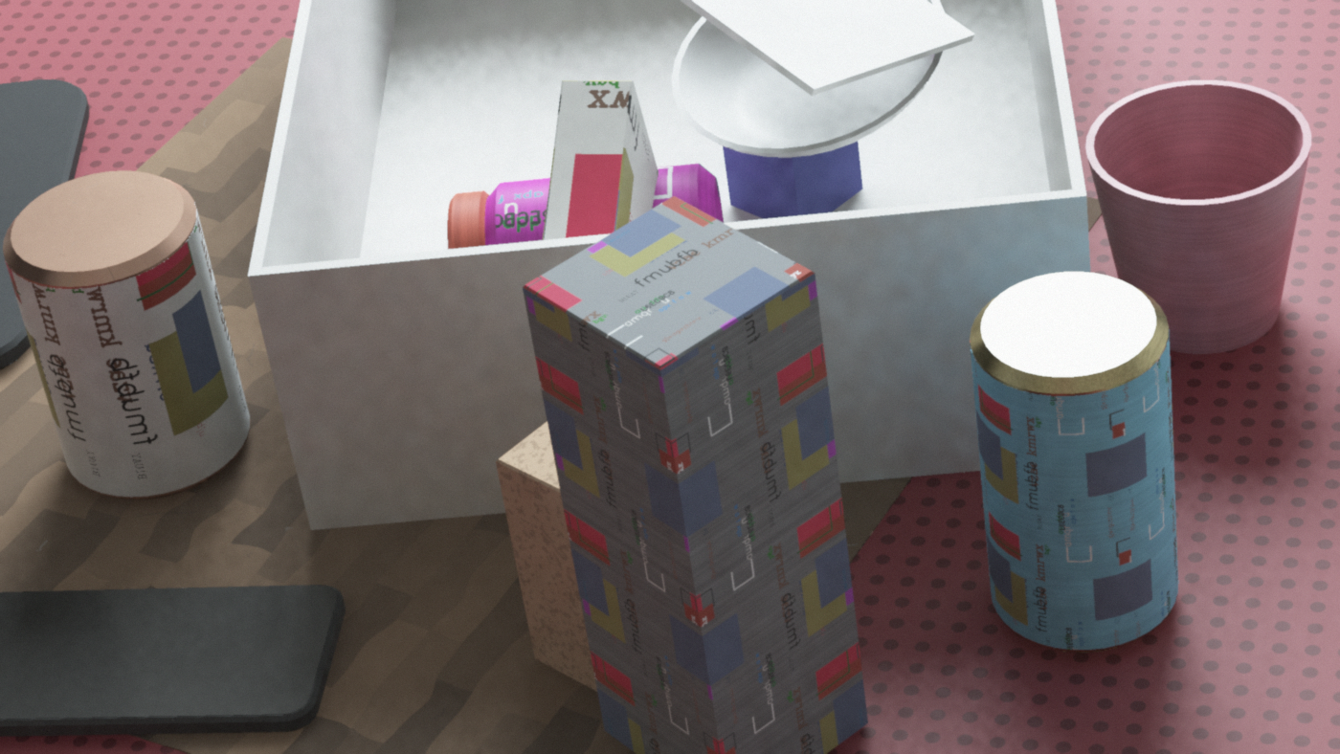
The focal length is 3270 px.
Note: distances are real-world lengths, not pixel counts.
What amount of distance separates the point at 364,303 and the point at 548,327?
176 millimetres

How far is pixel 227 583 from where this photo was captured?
1.227 m

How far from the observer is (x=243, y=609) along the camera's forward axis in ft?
3.939

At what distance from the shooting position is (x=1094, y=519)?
1.098 metres

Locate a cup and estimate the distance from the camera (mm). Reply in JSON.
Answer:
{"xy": [1211, 241], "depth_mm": 1221}

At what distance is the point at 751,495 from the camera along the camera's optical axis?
103.1 centimetres

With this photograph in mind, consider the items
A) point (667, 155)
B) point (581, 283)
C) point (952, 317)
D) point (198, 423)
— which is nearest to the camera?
point (581, 283)

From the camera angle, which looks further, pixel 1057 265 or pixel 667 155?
pixel 667 155

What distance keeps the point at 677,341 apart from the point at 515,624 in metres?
0.232

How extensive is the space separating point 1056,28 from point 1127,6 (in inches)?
9.60

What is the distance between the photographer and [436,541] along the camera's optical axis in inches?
48.48

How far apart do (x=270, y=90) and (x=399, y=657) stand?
0.407m

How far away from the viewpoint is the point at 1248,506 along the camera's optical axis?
1.191 m

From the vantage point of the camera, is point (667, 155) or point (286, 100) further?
point (667, 155)

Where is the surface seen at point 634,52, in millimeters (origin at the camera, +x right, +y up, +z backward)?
(-16, 148, -1486)

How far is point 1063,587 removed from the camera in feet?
3.670

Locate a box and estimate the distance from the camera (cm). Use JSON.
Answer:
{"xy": [701, 488], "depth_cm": 101.3}

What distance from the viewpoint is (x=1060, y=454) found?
108.2 centimetres

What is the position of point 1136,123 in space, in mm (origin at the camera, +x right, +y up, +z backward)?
(182, 99, -1274)
